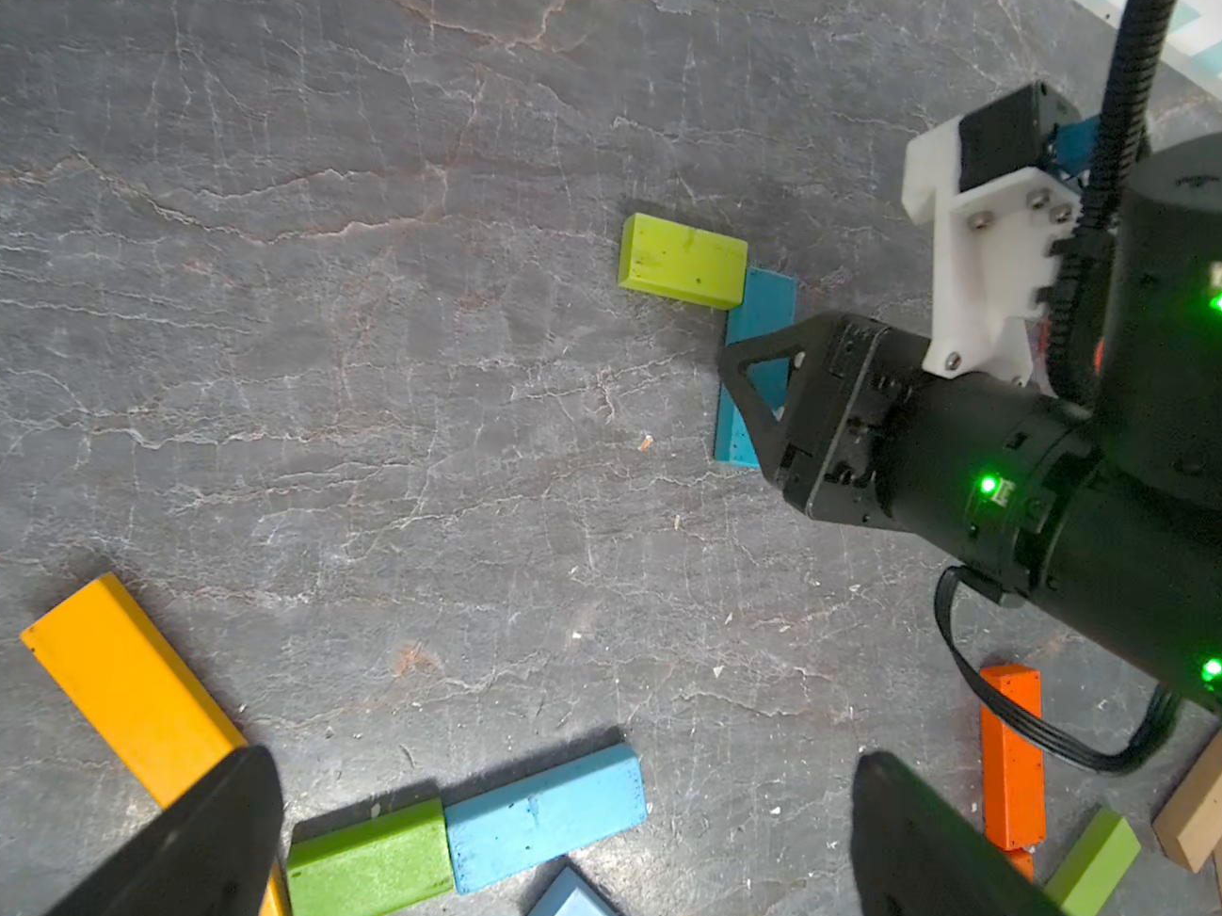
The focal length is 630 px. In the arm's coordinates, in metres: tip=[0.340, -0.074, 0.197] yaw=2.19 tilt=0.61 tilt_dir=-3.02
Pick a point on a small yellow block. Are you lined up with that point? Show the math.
Small yellow block: pixel (679, 262)
Where the gripper would land, going straight down: (423, 583)
Error right in the picture ≈ 0.113 m
Error up in the picture ≈ 0.136 m
Picture right, in the arm's axes = (cos(yaw), sin(yaw)) = (cos(2.19), sin(2.19)) = (-0.580, 0.814)
Picture up, in the arm's axes = (-sin(yaw), cos(yaw)) = (-0.814, -0.580)
Move = error right × picture right + error up × picture up = 0.113 × (-0.580, 0.814) + 0.136 × (-0.814, -0.580) = (-0.176, 0.013) m
Target = tip + move = (0.340, -0.074) + (-0.176, 0.013) = (0.164, -0.061) m
Distance to move = √((-0.176)² + 0.013²) = 0.176 m
Lined up (within 0.02 m)? 0.176 ≥ 0.02, so no
